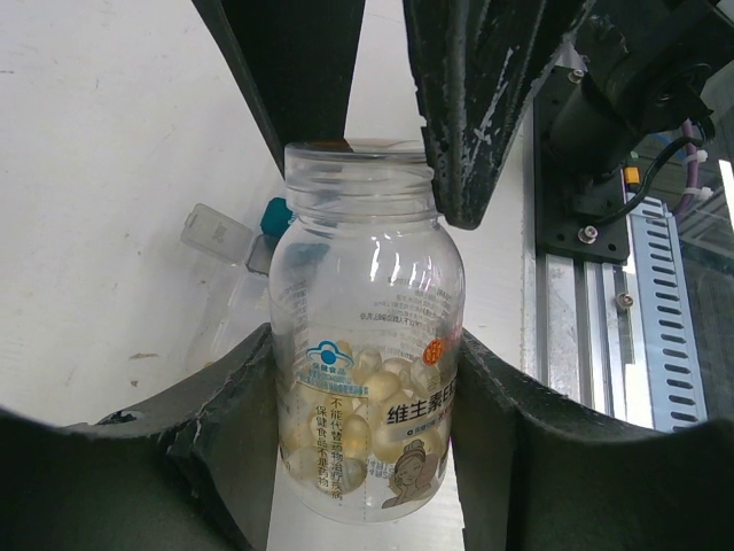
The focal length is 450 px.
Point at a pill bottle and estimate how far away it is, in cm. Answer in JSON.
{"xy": [368, 270], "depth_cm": 9.8}
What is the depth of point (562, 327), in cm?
31.1
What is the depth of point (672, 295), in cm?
33.2
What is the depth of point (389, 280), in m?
0.099
